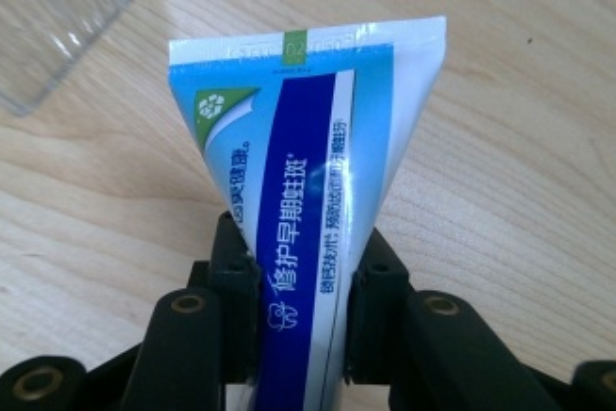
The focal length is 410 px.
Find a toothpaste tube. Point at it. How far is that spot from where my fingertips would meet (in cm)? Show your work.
Where the fingertips would meet: at (289, 250), depth ≈ 11.2 cm
Toothpaste tube: at (300, 100), depth ≈ 8.0 cm
Forward = object depth − fingertip depth = 8.0 − 11.2 = -3.2 cm
Right of the fingertips ≈ 0.0 cm
Down from the fingertips ≈ -3.1 cm
Straight-line distance = √(forward² + right² + down²) = √((-3.2)² + 0.0² + (-3.1)²) = 4.5 cm
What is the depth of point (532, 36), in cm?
16.3
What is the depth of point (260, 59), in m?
0.082
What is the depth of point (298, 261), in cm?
8.0
